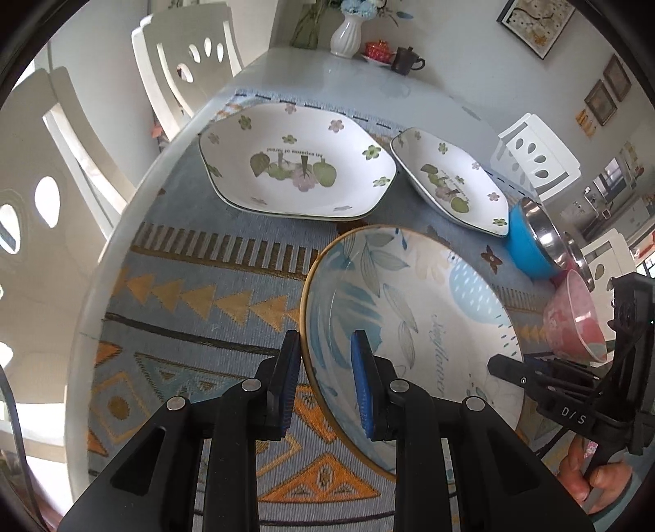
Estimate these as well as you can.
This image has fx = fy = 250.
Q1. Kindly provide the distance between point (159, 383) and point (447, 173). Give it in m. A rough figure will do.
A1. 0.42 m.

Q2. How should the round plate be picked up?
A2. Gently, by its rim

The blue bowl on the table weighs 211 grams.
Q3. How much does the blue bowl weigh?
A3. The blue bowl weighs 211 grams.

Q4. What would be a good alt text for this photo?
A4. Robot gripper reaching over decorated dishes

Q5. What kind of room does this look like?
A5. A dining area

